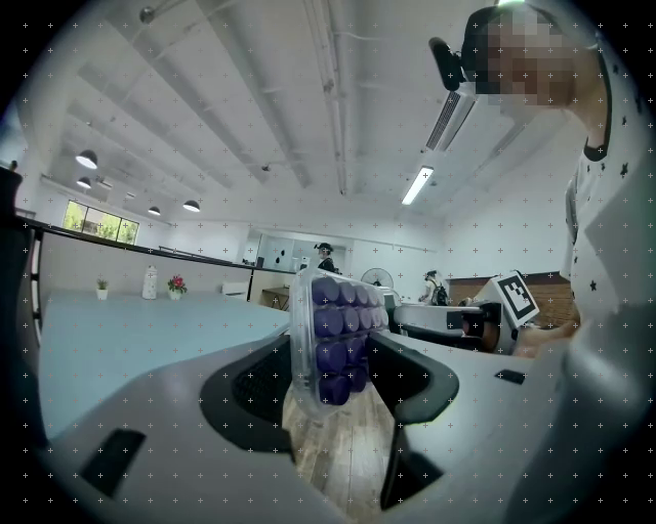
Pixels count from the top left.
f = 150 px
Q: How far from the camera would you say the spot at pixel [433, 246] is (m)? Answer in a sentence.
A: From the lens, the spot at pixel [433, 246] is about 3.64 meters away.
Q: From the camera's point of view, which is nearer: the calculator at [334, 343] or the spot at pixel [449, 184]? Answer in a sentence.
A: The calculator at [334, 343] and the spot at pixel [449, 184] differ in depth, and the closer of them is the calculator at [334, 343].
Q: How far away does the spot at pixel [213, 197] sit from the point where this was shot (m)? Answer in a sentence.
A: The z-distance from the camera to the spot at pixel [213, 197] is 4.57 meters.
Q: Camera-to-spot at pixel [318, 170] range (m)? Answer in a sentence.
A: The scene depth at the spot at pixel [318, 170] is 3.56 meters.
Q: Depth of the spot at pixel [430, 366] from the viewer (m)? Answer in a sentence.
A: The spot at pixel [430, 366] sits 0.05 meters from the camera.
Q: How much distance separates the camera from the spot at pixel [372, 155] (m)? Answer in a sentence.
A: The camera's distance to the spot at pixel [372, 155] comes out to 2.69 meters.
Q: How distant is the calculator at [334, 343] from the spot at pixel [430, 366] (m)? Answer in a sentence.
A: The segment joining the spot at pixel [430, 366] and the calculator at [334, 343] has a length of 0.05 meters.
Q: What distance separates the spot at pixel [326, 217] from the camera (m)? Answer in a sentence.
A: The spot at pixel [326, 217] appears at a camera distance of 4.09 meters.
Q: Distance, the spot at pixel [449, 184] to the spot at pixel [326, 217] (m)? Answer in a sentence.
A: In the real scene, the spot at pixel [449, 184] and the spot at pixel [326, 217] are separated by 3.04 meters, point to point.
